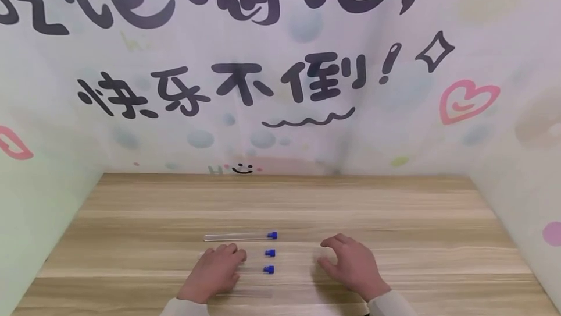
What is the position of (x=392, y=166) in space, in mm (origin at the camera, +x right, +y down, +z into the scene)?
(296, 24, 724)

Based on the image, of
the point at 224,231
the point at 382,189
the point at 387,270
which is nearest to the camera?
the point at 387,270

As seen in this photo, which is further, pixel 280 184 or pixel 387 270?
pixel 280 184

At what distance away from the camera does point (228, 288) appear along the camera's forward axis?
467mm

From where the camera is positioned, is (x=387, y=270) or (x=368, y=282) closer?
(x=368, y=282)

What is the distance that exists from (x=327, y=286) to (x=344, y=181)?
308mm

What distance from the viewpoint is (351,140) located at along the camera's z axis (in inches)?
25.78

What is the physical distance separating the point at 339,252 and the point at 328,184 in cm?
29.1

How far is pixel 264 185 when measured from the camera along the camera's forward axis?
0.72 meters

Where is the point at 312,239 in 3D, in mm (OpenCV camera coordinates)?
(71, 201, 605)

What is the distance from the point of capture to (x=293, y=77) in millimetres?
517

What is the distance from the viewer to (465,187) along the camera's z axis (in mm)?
735

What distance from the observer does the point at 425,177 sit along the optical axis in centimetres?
75.9

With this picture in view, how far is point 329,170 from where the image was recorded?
0.74 meters

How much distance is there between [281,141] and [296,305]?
0.38 m

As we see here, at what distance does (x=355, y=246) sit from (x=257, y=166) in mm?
362

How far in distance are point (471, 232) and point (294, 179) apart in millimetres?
446

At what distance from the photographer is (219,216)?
25.43 inches

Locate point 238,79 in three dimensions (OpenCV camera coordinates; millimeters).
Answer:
(-78, -160, 533)

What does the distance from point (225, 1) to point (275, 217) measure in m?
0.47

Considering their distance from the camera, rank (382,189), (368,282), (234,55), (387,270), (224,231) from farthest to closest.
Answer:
(382,189)
(224,231)
(387,270)
(234,55)
(368,282)

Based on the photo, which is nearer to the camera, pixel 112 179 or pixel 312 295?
pixel 312 295

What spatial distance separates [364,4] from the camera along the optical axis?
42.4 cm
